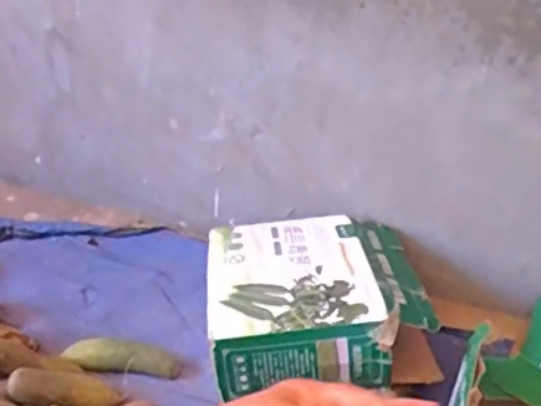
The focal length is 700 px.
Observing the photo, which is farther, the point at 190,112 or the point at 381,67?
the point at 190,112

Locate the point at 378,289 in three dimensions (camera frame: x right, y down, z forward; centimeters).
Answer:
(16.7, 13.4, 108.4)

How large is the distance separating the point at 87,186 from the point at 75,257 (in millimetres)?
192

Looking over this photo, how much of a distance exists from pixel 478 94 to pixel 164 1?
1.914 feet

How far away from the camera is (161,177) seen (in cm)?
147.5

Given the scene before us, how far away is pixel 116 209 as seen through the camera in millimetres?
1524

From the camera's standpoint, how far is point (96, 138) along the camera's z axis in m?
1.46

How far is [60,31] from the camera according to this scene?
1.35 m

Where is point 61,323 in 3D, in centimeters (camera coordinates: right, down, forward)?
(-37.3, 21.4, 123.2)

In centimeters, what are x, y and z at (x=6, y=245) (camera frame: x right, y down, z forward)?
(-53.1, 8.6, 138.7)

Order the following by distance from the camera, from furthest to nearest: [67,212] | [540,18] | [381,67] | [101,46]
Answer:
1. [67,212]
2. [101,46]
3. [381,67]
4. [540,18]

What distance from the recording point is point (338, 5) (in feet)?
3.80

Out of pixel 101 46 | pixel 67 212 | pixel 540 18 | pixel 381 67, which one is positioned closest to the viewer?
pixel 540 18

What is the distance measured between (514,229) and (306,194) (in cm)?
38.3

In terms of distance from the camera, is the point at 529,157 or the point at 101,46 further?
the point at 101,46

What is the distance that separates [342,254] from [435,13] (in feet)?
1.38

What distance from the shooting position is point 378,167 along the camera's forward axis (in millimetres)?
1284

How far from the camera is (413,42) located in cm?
115.6

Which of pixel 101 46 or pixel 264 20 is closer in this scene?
pixel 264 20

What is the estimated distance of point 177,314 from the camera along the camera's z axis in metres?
1.25

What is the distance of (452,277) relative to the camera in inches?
51.34

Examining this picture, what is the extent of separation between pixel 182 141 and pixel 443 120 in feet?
1.69

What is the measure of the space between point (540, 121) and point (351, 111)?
1.033 ft
